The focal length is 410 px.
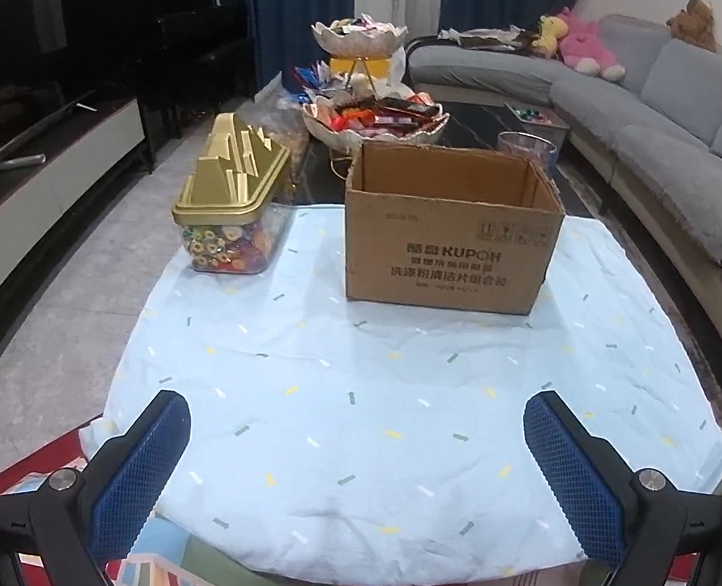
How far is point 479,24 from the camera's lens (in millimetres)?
2260

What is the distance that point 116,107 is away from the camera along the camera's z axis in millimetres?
1377

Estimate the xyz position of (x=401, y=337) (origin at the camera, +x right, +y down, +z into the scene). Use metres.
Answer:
(0.046, 0.050, 0.455)

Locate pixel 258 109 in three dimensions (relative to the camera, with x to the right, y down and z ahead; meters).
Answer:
(-0.182, -0.325, 0.656)

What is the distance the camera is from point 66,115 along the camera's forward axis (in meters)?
1.32

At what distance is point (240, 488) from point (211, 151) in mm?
396

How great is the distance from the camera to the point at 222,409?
0.38m

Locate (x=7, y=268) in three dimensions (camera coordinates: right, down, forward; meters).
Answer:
(-1.064, -0.062, 0.880)

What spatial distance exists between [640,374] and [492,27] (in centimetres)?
274.4

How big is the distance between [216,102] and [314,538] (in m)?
2.22

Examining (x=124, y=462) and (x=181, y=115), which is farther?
(x=181, y=115)

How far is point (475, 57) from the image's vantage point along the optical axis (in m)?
1.82

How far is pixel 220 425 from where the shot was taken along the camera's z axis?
14.39 inches

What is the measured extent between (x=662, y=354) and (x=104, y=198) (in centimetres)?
186.5

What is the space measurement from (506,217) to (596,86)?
189.0 centimetres

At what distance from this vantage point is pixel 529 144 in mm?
594

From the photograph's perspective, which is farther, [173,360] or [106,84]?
[106,84]

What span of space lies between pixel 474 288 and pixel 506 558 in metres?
0.29

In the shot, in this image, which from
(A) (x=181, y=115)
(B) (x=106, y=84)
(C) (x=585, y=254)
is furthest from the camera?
(A) (x=181, y=115)

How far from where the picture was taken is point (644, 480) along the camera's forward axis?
0.207 feet

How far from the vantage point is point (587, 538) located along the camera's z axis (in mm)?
66

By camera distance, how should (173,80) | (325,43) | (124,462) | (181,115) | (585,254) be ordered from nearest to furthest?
(124,462), (585,254), (325,43), (173,80), (181,115)

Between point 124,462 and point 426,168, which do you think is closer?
point 124,462
